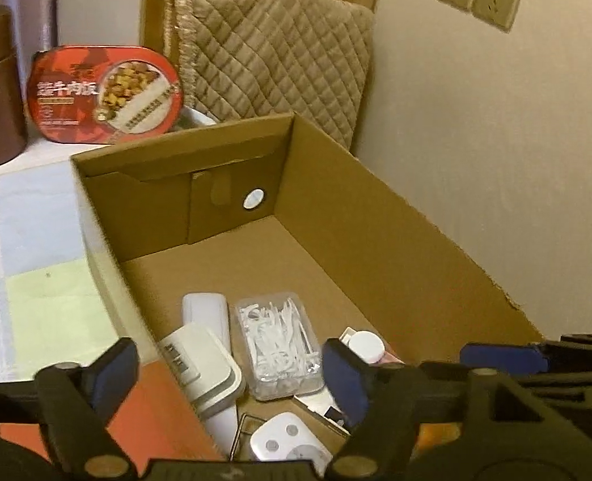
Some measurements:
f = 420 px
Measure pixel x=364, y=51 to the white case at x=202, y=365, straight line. roughly 70.0 centimeters
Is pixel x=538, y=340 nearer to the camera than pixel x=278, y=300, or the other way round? pixel x=538, y=340
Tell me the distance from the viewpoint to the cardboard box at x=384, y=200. roughly 33.9 centimeters
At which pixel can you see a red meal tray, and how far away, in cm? x=105, y=96, 47.7 centimeters
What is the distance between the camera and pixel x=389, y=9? roughly 78.7 centimeters
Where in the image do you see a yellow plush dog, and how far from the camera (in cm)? not found
